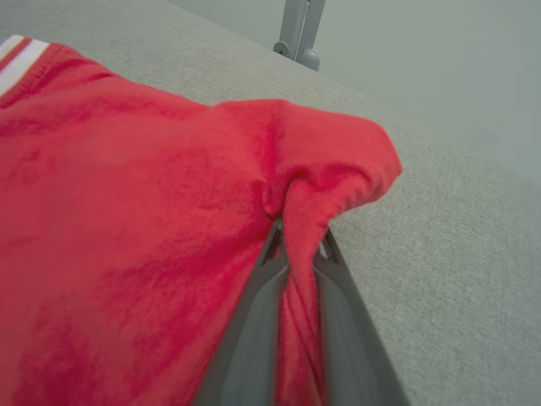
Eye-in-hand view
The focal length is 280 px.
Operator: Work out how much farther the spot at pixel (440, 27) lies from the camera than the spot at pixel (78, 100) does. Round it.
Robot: about 11 inches
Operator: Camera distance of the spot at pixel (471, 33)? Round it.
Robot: about 16 inches
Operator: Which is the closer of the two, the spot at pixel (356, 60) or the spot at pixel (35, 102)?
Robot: the spot at pixel (35, 102)
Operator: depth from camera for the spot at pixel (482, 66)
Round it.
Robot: about 17 inches
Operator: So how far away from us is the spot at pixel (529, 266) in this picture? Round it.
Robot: about 7 inches
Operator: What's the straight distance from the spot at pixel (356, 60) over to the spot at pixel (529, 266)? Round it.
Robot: about 19 inches
